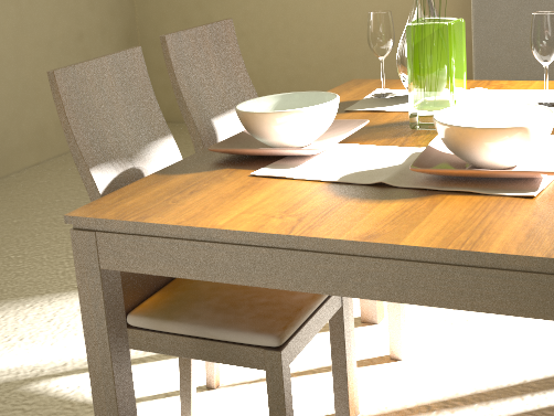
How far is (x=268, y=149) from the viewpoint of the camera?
81.2 inches

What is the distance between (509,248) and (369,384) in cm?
138

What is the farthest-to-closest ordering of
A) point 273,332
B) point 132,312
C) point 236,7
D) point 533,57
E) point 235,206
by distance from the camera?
1. point 236,7
2. point 533,57
3. point 132,312
4. point 273,332
5. point 235,206

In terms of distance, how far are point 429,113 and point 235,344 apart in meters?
0.70

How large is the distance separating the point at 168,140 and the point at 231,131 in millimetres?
365

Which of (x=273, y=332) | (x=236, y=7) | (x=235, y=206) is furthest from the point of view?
(x=236, y=7)

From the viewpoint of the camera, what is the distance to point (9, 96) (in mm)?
5410

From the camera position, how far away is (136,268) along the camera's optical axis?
1.80 m

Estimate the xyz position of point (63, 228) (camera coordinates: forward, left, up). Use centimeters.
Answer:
(443, 96, -9)

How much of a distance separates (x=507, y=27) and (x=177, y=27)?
2.26 metres

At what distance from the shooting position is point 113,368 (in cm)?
190

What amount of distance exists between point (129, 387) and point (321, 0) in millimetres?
4178

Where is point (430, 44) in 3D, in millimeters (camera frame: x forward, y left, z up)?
(2204, -351, 372)

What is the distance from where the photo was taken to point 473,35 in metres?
5.08

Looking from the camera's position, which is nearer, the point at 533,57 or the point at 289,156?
the point at 289,156

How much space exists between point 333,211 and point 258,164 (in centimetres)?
39

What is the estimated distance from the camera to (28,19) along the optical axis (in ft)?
18.0

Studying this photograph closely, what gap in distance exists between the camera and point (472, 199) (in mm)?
1733

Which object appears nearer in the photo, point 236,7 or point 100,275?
point 100,275

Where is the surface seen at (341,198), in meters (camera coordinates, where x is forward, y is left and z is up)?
(1.80, -0.12, 0.02)

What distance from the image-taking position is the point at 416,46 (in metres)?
2.22

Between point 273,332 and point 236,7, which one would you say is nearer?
point 273,332

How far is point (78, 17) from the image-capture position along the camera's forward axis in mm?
5883
